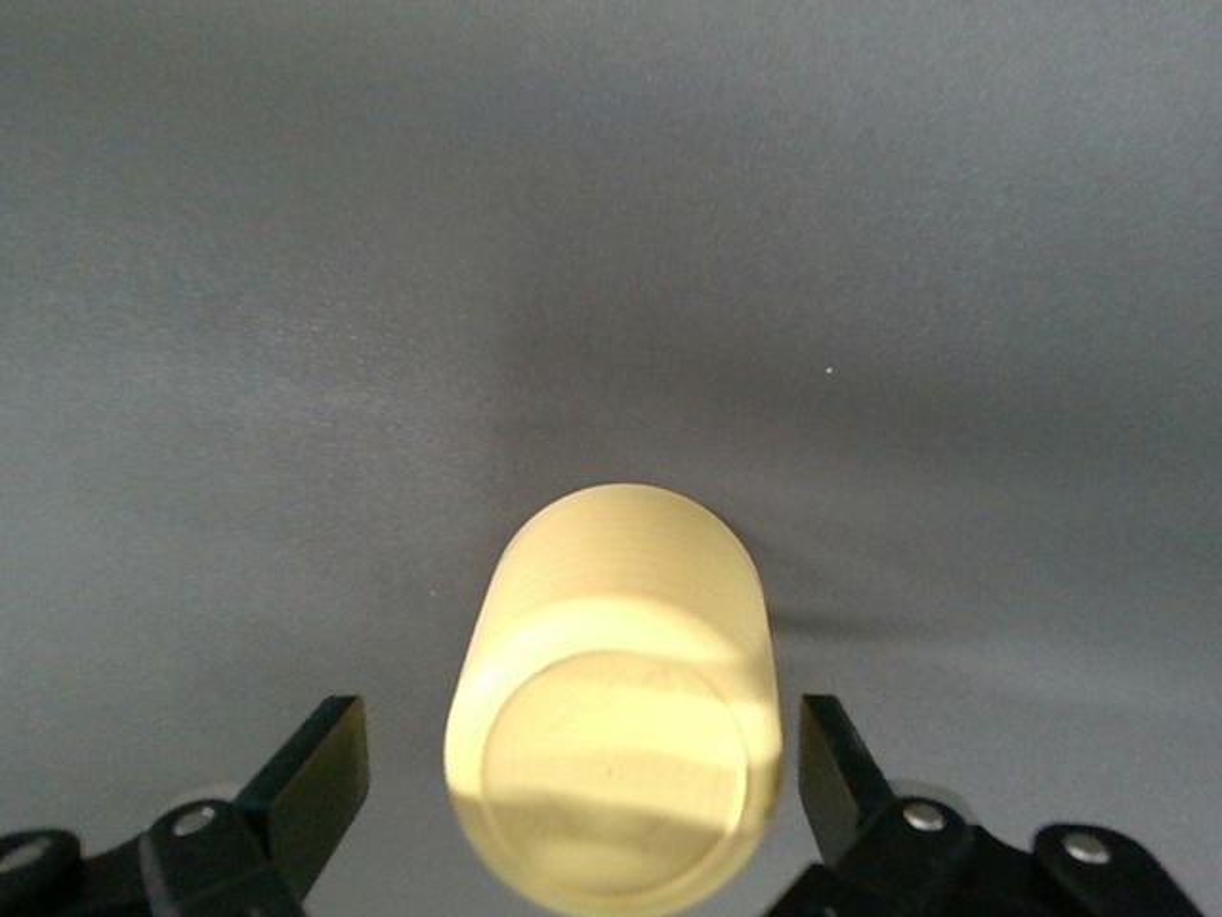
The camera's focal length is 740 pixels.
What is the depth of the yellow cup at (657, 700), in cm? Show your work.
Actual span ≈ 5.6 cm
Edge pixels: (453, 700), (776, 700)
Apparent span = 776 − 453 = 323 px
Distance from the camera = focal length × actual span / apparent span = 740 × 5.6 / 323 = 12.8 cm
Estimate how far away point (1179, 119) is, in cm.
18.6
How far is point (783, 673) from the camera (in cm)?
20.2
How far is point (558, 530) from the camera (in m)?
0.16
